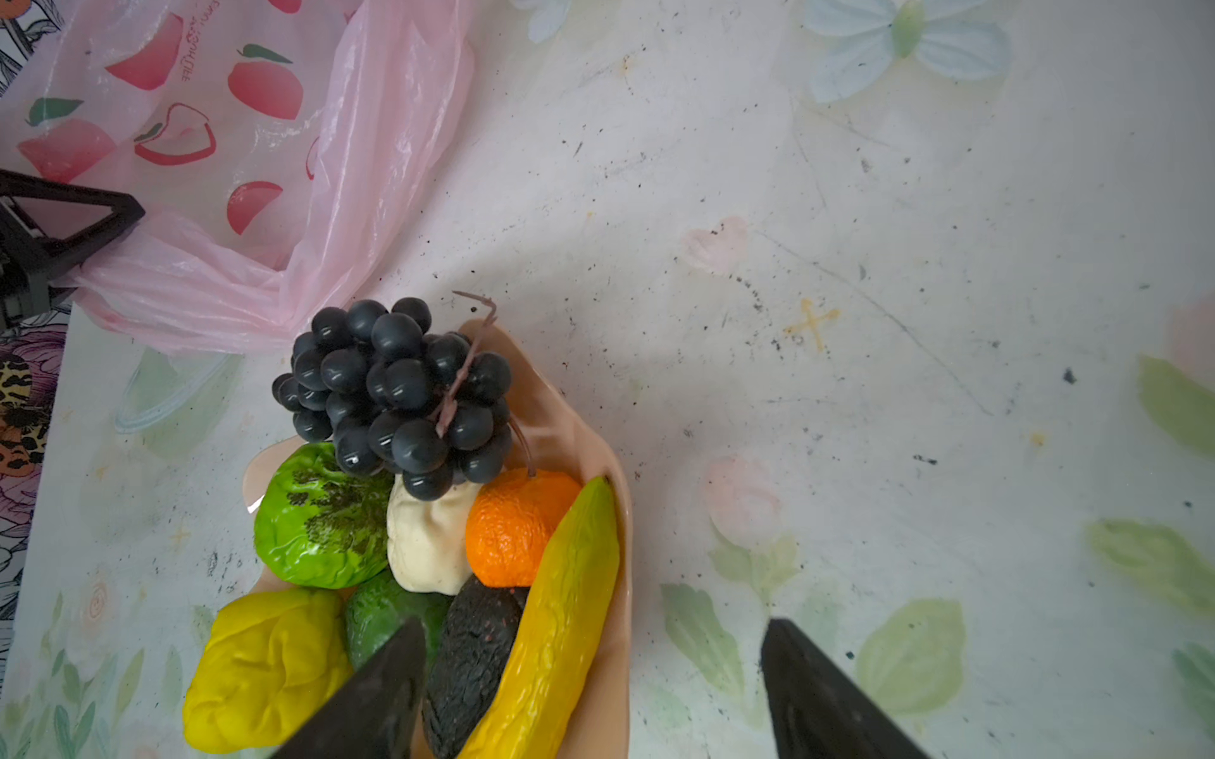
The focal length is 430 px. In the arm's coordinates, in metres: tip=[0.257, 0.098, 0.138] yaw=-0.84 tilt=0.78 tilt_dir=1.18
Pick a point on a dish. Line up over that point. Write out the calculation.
Dish: pixel (565, 427)
Where the gripper would land: (694, 566)
Error right in the image: about -0.048 m
Error up in the image: about 0.062 m
Image right, in the arm's axes = (cos(yaw), sin(yaw)) = (cos(-0.84), sin(-0.84)) = (0.667, -0.745)
Image up, in the arm's axes = (-sin(yaw), cos(yaw)) = (0.745, 0.667)
Move = error right * image right + error up * image up = -0.048 * (0.667, -0.745) + 0.062 * (0.745, 0.667) = (0.014, 0.077) m
Goal = tip + move = (0.257, 0.098) + (0.014, 0.077) = (0.271, 0.175) m
Distance to move = sqrt(0.014^2 + 0.077^2) = 0.078 m
Lined up to begin with (within 0.02 m)? 0.078 >= 0.02, so no
